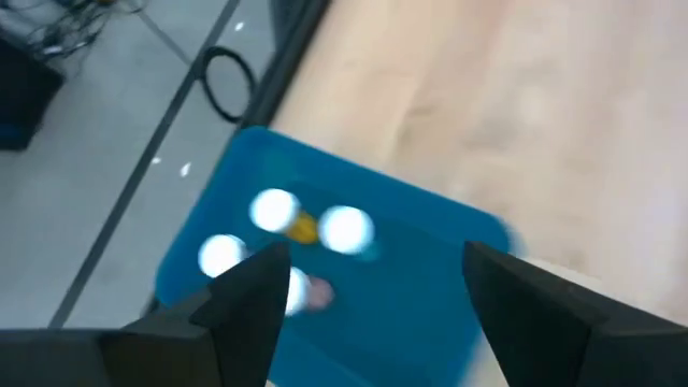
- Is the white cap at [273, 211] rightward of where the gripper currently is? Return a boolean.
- False
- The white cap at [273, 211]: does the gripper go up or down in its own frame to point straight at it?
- Down.
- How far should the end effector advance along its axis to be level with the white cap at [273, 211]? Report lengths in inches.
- ~3.7 in.
